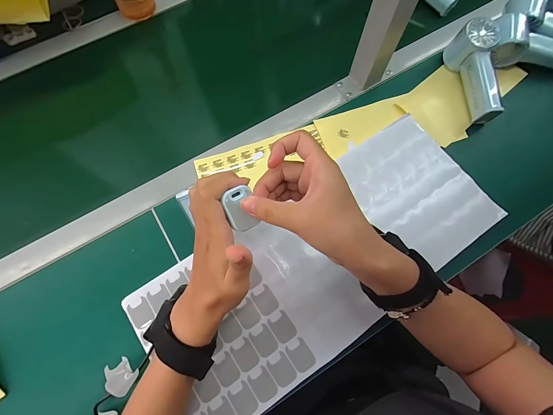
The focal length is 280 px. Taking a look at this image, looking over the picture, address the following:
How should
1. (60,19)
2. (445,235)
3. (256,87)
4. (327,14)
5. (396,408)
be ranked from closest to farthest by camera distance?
1. (396,408)
2. (445,235)
3. (60,19)
4. (327,14)
5. (256,87)

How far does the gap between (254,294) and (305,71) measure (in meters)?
0.690

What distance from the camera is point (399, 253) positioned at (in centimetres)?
23.9

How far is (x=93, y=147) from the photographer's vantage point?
94.9 cm

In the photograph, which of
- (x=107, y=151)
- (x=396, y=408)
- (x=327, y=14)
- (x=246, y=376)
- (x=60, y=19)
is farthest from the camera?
(x=107, y=151)

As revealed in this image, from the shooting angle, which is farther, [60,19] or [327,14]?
[327,14]

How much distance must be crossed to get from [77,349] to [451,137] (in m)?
0.606

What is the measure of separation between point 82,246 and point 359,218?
0.362 m

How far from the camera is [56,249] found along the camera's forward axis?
0.379 meters

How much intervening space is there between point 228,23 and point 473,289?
125.5 cm

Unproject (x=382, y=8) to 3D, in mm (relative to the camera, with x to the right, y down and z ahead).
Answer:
(131, -245, 341)

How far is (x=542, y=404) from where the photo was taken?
0.765 ft

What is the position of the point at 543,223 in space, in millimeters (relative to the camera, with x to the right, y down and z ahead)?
(587, 35, 610)

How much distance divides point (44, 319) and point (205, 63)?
87.5cm

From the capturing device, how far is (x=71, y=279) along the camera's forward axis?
1.207 feet

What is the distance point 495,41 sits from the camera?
41.0 centimetres

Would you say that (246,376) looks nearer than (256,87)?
Yes

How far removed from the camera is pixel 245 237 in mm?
352

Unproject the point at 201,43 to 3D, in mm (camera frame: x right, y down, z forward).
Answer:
(-246, -538, 907)

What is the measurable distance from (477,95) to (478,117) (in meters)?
0.033

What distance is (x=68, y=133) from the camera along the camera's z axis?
2.936ft

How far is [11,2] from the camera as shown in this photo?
39.4 cm

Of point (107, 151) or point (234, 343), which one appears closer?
point (234, 343)
